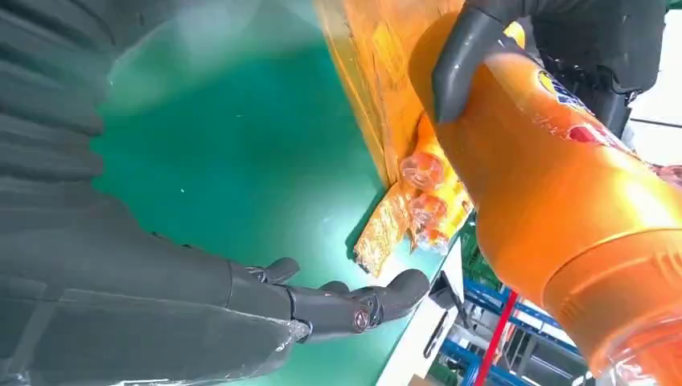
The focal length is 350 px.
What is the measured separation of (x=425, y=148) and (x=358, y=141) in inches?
4.16

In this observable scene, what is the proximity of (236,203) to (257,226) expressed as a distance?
0.134ft

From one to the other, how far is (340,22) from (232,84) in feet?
0.420

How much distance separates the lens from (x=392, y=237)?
0.554 m

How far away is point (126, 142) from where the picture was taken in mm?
210

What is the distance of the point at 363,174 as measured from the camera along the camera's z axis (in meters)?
0.451

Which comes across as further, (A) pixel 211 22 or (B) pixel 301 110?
(B) pixel 301 110

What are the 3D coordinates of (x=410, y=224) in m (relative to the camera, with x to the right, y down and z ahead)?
(0.119, 0.051, 0.602)

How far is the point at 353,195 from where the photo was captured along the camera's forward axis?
1.464ft

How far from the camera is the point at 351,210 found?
17.83 inches

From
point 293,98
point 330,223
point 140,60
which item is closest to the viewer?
point 140,60

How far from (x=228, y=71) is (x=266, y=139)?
0.069 meters

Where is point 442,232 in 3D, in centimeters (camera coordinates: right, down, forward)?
(17.5, 6.5, 60.2)

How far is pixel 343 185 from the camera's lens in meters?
0.422

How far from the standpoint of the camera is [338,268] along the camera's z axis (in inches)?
18.73

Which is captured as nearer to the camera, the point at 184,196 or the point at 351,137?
the point at 184,196

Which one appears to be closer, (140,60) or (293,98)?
(140,60)

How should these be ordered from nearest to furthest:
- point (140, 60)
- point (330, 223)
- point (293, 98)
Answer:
point (140, 60)
point (293, 98)
point (330, 223)

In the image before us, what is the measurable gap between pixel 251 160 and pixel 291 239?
11.6 centimetres

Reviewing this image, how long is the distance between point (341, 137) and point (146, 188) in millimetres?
212

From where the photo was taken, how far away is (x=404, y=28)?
39.3 cm

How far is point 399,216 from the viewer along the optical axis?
0.553m

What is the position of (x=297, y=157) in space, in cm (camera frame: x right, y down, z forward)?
(-4.4, -3.7, 33.9)
